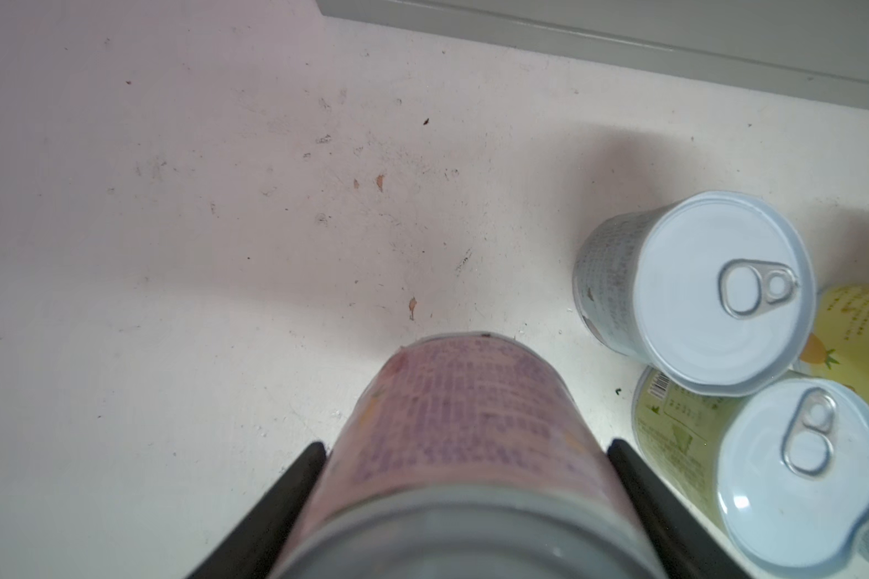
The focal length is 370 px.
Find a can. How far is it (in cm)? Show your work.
Location: (693, 277)
Endpoints: (656, 366), (745, 195)
Apparent span = √((745 - 656)² + (366 - 195)²) = 193 px
Physical span ≈ 7.2 cm
Depth = focal length · physical span / apparent span = 370 · 7.2 / 193 = 13.8 cm
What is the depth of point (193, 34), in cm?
18.8
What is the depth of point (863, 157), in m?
0.218
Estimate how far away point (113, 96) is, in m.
0.185
